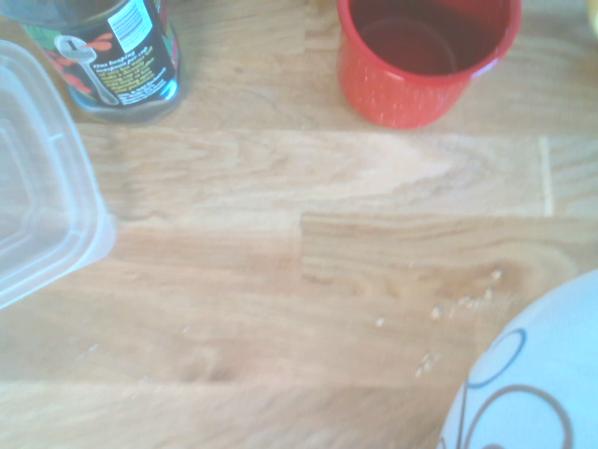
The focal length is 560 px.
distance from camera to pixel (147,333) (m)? That's 0.324 m.
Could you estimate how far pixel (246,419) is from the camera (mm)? Roughly 318 mm from the viewpoint.
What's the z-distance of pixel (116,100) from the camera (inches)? 12.0 in, roughly.
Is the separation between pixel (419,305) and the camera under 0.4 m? yes
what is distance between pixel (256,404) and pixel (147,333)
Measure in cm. Looks like 7.4 cm.
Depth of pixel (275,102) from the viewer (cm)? Depth: 35.4 cm.
